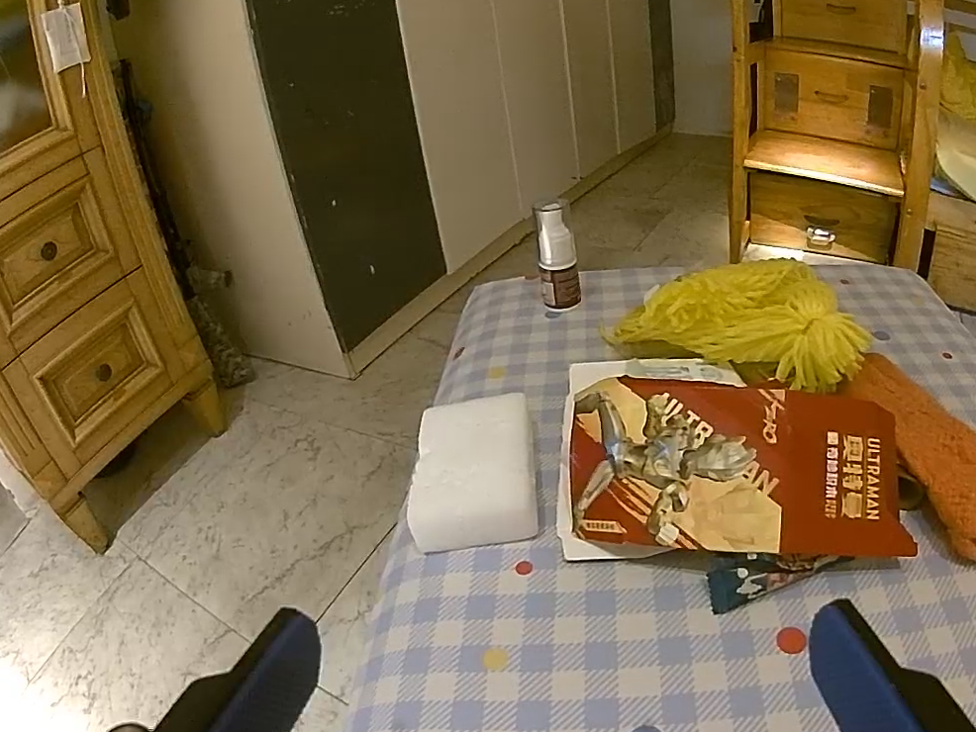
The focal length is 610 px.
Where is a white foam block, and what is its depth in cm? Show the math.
Location: (476, 469)
Opposite edges: (412, 480), (535, 466)
Size in the image = √((535 - 412)² + (480 - 466)²) = 124 px
Actual size ≈ 7.1 cm
Depth = focal length × actual size / size in the image = 610 × 7.1 / 124 = 34.9 cm
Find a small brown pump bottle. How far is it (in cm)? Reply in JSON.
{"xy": [558, 261], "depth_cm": 49.6}
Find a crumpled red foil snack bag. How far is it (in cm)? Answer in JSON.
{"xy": [733, 464], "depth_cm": 28.5}
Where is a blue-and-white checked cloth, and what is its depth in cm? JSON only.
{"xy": [565, 672], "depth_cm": 27.0}
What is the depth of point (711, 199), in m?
1.894
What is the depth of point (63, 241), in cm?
71.9
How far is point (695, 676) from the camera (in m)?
0.260
